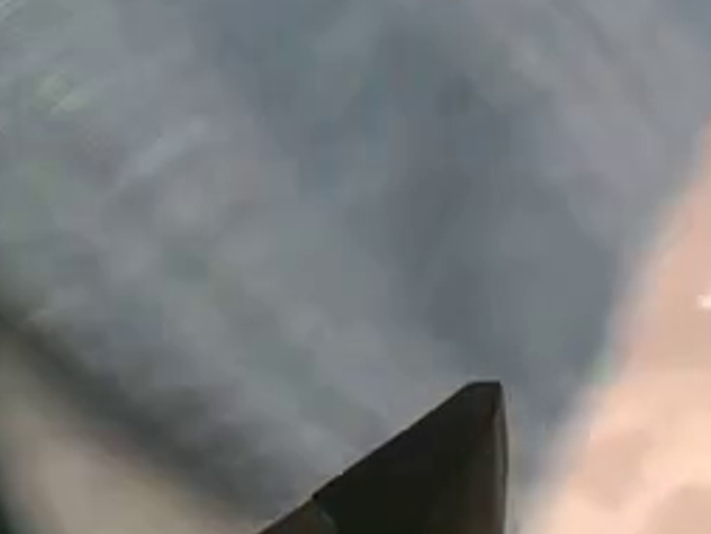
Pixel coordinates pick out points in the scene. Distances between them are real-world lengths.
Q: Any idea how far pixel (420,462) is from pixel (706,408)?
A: About 11.1 inches.
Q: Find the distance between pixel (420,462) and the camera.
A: About 3.3 inches.
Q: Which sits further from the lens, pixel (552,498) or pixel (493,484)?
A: Pixel (552,498).
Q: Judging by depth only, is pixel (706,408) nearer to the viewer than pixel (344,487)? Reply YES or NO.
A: NO.
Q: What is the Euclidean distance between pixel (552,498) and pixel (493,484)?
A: About 7.9 inches.
